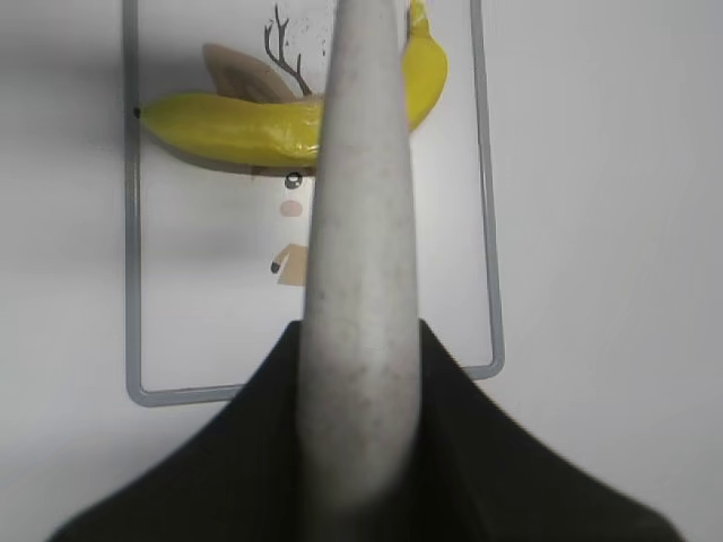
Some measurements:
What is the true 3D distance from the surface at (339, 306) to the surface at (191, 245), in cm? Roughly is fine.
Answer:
My estimate is 25 cm.
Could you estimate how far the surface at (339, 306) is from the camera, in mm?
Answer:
Approximately 88 mm.
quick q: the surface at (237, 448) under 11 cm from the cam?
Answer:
yes
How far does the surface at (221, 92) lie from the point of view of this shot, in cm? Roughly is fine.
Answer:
Around 33 cm.
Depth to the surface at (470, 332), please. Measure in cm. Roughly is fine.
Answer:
Somewhere near 34 cm.
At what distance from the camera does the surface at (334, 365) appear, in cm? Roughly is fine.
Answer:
Maybe 9 cm.
